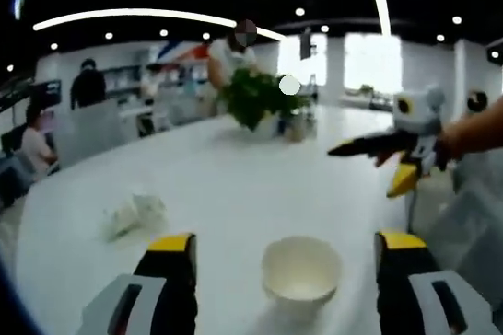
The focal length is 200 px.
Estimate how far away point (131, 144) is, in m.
0.802
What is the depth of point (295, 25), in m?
4.346
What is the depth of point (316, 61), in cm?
524.4
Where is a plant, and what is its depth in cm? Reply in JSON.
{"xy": [253, 96], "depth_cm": 68.8}
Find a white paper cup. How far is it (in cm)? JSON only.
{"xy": [302, 266], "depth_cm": 14.2}
